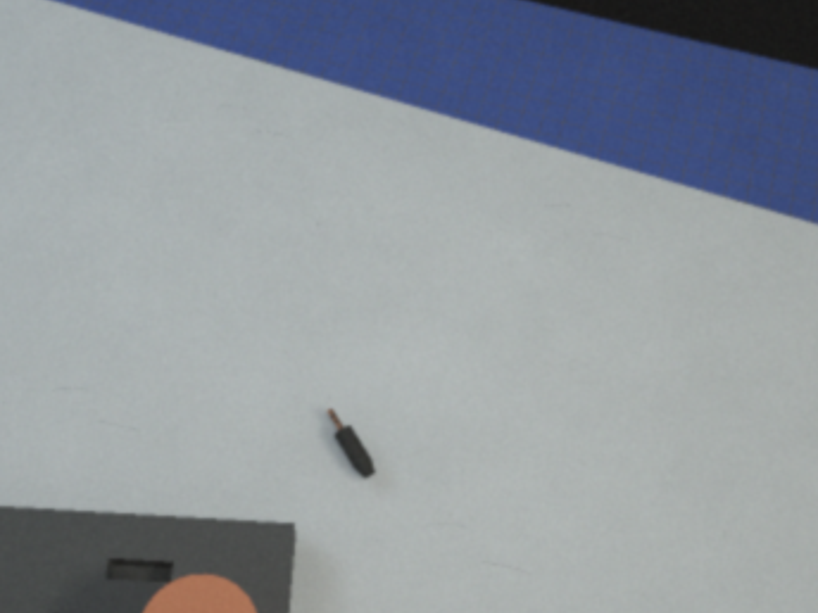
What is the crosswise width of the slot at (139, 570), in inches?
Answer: 0.4 inches
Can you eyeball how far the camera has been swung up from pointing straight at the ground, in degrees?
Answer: 32°
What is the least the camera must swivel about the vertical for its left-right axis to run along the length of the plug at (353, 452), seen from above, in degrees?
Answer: 59°
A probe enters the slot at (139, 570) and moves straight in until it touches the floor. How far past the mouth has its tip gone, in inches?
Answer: 0.5 inches
